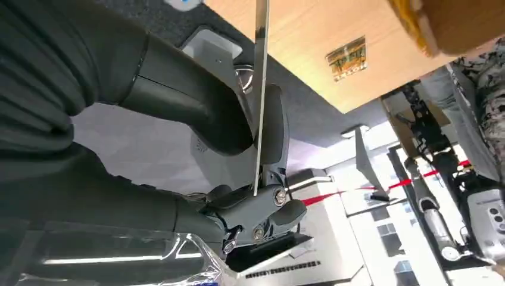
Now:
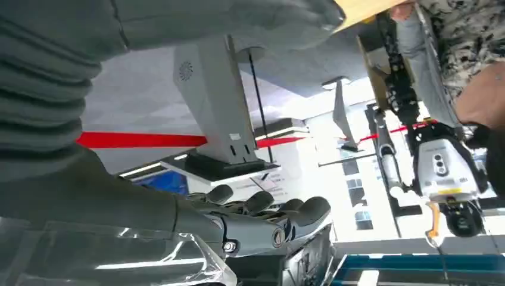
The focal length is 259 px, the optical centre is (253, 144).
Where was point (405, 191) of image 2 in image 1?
[460, 252]
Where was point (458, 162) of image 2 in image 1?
out of view
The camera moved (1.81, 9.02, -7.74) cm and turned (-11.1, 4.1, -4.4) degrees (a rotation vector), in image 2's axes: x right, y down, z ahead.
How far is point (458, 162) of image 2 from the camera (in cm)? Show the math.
Match in image 1: out of view, so can't triangulate
Estimated depth ≈ 149.7 cm
